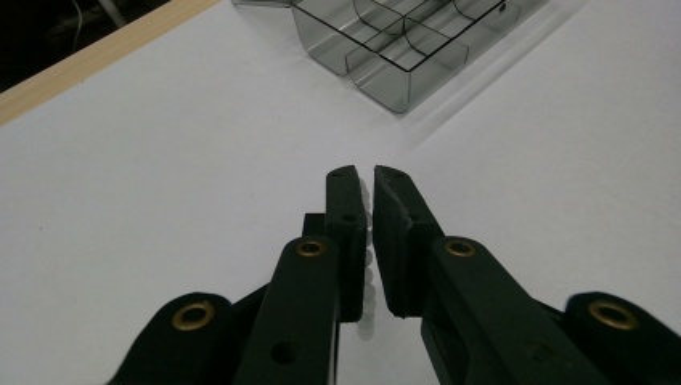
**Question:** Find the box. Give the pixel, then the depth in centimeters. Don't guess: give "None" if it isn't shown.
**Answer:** (x=402, y=55), 27.7 cm

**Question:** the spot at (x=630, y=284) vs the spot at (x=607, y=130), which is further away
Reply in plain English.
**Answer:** Of the spot at (x=630, y=284) and the spot at (x=607, y=130), the camera is farther from the spot at (x=607, y=130).

